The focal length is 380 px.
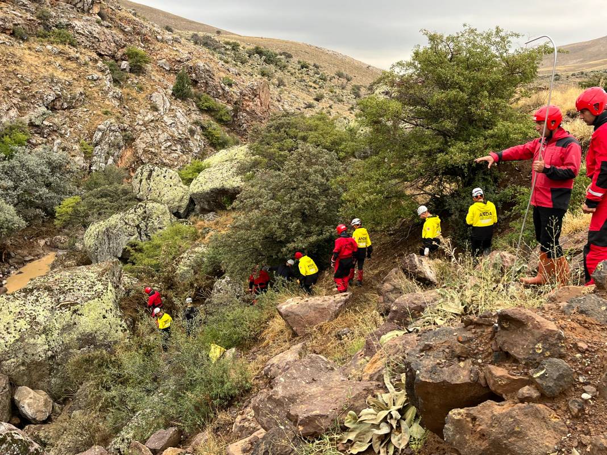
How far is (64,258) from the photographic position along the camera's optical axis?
17656 millimetres

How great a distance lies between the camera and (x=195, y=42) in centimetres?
4762

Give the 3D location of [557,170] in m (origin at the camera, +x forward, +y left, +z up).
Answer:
(3.94, -2.62, 0.58)

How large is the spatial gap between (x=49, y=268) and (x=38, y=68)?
54.4 feet

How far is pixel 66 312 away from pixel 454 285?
31.7ft

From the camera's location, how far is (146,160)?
26.3 metres

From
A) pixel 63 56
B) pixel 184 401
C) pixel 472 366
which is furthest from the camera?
pixel 63 56

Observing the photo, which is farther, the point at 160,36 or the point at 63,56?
the point at 160,36

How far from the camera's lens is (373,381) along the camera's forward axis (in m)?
3.26

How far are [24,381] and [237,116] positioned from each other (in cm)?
2699

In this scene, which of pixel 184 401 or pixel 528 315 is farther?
pixel 184 401

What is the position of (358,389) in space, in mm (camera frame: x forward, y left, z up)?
(3158, -456, -1334)

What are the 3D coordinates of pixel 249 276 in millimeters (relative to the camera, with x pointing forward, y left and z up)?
(11055, 1565, -1409)

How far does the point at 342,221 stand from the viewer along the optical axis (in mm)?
10312

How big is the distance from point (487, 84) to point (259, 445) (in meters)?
7.62

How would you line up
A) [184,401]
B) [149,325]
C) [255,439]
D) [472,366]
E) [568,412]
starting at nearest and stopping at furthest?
[568,412], [472,366], [255,439], [184,401], [149,325]

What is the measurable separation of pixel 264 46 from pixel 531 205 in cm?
7130

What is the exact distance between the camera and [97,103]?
89.8 ft

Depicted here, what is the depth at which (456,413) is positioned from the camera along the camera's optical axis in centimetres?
234

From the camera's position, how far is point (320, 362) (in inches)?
170

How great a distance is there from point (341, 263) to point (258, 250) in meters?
3.55

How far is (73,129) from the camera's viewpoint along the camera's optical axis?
83.6 ft

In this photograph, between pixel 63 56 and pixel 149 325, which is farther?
pixel 63 56
